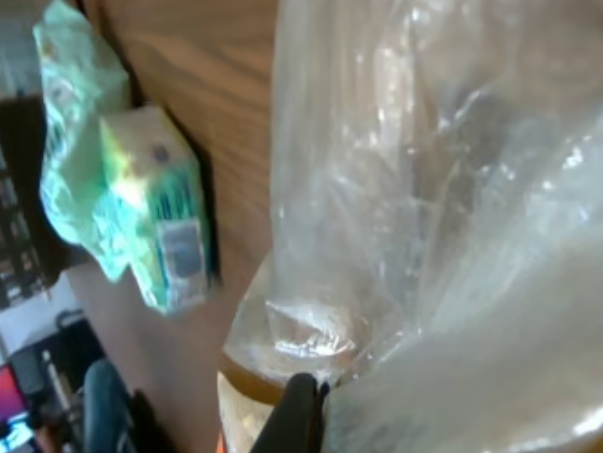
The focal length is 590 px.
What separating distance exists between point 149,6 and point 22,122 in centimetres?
40.6

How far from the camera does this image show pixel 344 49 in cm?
13.6

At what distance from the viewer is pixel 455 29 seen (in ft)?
0.36

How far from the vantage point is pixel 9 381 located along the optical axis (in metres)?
2.86

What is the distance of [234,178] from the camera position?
0.21 m

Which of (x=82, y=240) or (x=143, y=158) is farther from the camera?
(x=82, y=240)

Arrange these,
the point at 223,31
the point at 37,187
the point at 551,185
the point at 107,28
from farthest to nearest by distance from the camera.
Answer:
the point at 37,187, the point at 107,28, the point at 223,31, the point at 551,185

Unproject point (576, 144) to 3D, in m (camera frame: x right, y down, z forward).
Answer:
(0.048, -0.014, 0.099)

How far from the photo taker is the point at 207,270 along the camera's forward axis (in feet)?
0.84

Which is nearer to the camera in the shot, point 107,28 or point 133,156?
point 133,156

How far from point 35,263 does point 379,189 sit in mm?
567

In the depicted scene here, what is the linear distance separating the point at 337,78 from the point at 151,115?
0.427ft

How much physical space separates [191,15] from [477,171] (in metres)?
0.13

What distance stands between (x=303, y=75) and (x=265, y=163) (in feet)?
0.14

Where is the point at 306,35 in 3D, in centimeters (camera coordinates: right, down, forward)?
(0.1, -4.8, 14.6)

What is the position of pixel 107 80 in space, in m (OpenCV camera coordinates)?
(-0.088, -0.067, 0.274)

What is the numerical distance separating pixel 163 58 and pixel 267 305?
120 millimetres

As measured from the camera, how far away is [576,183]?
0.329 ft

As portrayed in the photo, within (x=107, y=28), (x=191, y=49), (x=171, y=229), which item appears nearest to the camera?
(x=191, y=49)

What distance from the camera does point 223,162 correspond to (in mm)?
219

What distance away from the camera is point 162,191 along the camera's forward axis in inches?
8.80

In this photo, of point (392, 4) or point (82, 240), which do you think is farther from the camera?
point (82, 240)

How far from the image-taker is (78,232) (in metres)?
0.27
